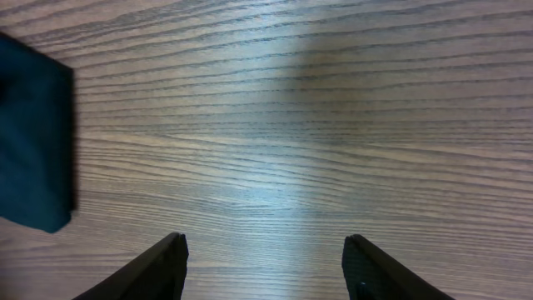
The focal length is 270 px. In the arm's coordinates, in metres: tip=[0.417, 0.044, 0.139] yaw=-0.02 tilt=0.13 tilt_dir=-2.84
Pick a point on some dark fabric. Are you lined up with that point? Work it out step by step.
Dark fabric: pixel (36, 78)
Spot straight below the gripper: (287, 111)
Offset right in the picture ≈ -0.226 m
Offset up in the picture ≈ 0.020 m
Picture right, in the arm's axes = (cos(yaw), sin(yaw)) = (cos(-0.02), sin(-0.02)) = (1.000, -0.020)
Picture up, in the arm's axes = (-sin(yaw), cos(yaw)) = (0.020, 1.000)
Move = offset right × picture right + offset up × picture up = -0.226 × (1.000, -0.020) + 0.020 × (0.020, 1.000) = (-0.226, 0.025) m
Target = tip + move = (0.417, 0.044) + (-0.226, 0.025) = (0.191, 0.069) m
Distance to move = √((-0.226)² + 0.025²) = 0.227 m
Lined up (within 0.02 m)? 0.227 ≥ 0.02, so no
